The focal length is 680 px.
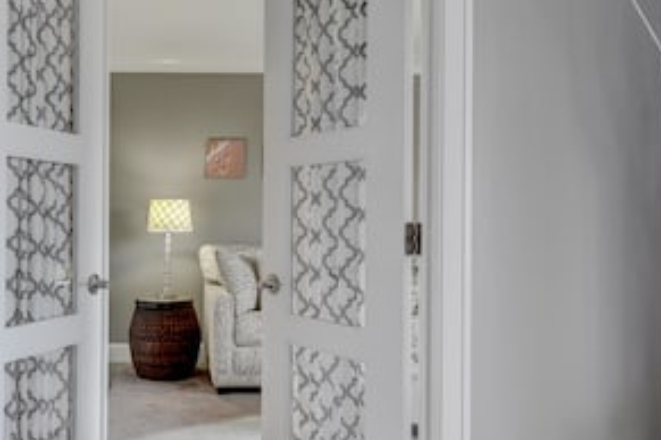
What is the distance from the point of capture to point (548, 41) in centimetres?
184

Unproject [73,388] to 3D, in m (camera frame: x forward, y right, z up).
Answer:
(2.05, -0.82, -0.54)

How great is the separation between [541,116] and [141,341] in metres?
3.46

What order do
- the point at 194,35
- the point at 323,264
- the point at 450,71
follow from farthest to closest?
1. the point at 194,35
2. the point at 323,264
3. the point at 450,71

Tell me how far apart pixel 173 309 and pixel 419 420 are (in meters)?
3.10

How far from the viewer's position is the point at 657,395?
191 cm

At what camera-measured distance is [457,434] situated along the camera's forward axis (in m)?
1.76

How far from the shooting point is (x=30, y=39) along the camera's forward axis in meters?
1.84

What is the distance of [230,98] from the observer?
554 cm

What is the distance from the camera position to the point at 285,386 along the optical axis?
222 cm

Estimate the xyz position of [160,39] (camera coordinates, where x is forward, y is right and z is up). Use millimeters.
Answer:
(4623, -1199, 1263)

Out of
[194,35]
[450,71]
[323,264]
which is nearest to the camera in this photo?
[450,71]

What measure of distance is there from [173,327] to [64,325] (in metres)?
2.68

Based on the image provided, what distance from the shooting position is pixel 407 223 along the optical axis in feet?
6.03

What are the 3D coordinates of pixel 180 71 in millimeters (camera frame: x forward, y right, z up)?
(5419, -1234, 1213)

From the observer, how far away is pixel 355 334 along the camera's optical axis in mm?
1980

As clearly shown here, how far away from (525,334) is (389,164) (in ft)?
1.77

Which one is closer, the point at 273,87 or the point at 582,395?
the point at 582,395

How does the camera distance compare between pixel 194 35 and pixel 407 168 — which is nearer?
pixel 407 168

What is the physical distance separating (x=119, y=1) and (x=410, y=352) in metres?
2.84

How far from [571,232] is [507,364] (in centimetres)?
36

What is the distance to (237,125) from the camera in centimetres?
555

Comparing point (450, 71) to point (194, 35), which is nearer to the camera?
point (450, 71)
